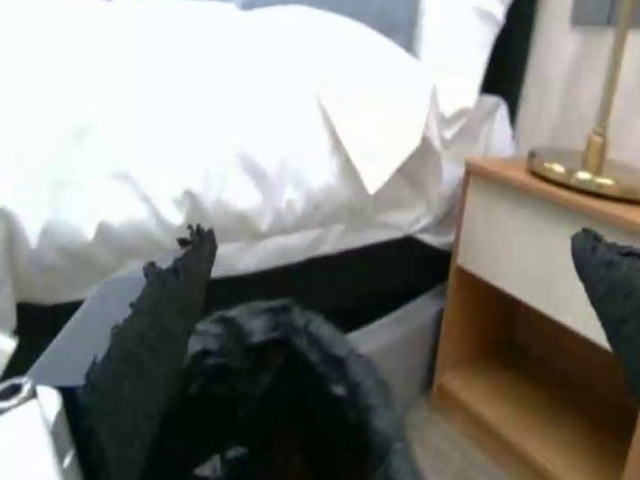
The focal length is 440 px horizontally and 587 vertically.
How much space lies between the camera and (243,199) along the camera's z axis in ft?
2.029

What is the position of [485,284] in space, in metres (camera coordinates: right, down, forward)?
(0.379, 0.076, 0.979)

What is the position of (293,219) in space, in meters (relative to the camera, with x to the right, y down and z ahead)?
(-0.037, -0.023, 0.672)

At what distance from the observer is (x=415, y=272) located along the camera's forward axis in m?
0.908

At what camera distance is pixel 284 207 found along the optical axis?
2.162 ft

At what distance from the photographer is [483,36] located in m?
0.951

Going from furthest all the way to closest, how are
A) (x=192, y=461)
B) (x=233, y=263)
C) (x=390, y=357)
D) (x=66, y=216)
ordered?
(x=390, y=357) → (x=233, y=263) → (x=66, y=216) → (x=192, y=461)

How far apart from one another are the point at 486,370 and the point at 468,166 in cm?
38.1

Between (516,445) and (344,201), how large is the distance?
19.16 inches

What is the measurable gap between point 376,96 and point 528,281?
0.379 m

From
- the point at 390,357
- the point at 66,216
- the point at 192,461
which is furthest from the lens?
the point at 390,357

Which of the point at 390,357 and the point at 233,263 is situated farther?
the point at 390,357

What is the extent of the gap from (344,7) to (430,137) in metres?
0.341

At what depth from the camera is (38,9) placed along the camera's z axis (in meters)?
0.531

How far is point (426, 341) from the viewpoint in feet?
3.112

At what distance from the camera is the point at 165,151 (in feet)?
1.802

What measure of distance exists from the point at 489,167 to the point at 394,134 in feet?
0.931

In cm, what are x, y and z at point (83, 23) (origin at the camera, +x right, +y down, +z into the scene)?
(-27.4, -19.1, 54.7)

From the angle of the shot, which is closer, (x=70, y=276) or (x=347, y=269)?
(x=70, y=276)

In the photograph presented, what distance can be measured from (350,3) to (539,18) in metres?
0.487

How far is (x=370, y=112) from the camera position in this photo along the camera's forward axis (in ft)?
2.159

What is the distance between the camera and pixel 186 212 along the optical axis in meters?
0.568
